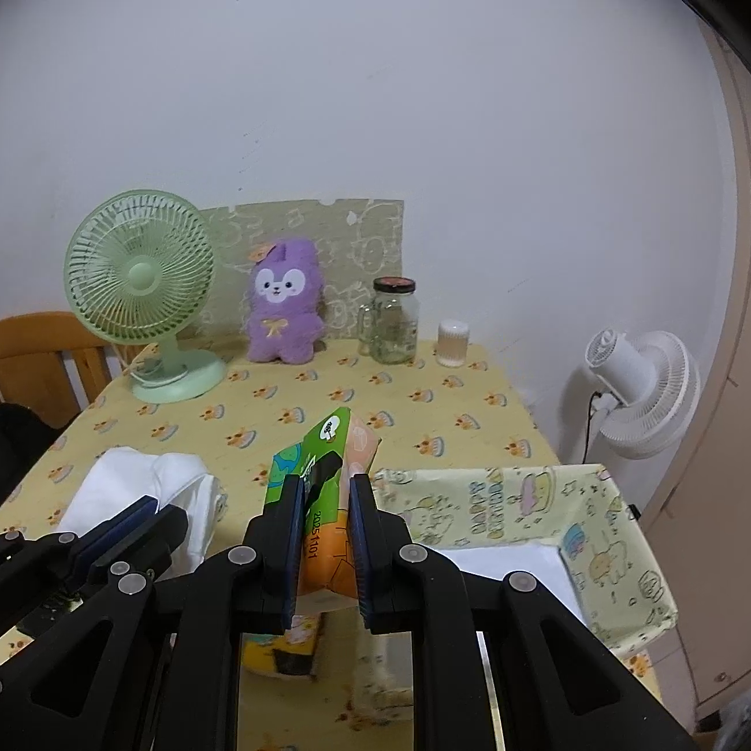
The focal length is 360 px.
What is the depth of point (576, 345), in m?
0.67
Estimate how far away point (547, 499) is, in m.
0.23
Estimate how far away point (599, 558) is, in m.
0.19
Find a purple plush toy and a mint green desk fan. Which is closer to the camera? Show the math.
Purple plush toy: at (284, 324), depth ≈ 58.7 cm
Mint green desk fan: at (140, 261), depth ≈ 37.8 cm
Compare the depths: 37.8 < 58.7
Answer: mint green desk fan
